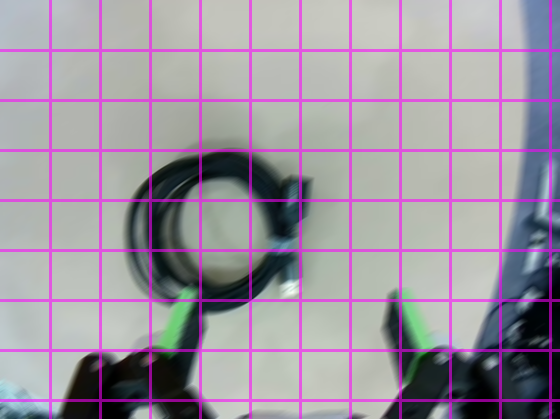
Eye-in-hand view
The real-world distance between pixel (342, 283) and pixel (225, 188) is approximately 5 inches.
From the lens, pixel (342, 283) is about 11 inches away.
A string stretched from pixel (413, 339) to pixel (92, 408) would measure 4 inches.
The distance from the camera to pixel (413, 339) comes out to 4 inches.
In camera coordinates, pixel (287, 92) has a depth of 10 inches.
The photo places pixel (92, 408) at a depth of 3 inches.
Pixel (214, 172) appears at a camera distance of 9 inches.
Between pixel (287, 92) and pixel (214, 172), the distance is 3 inches.
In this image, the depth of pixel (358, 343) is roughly 11 inches.
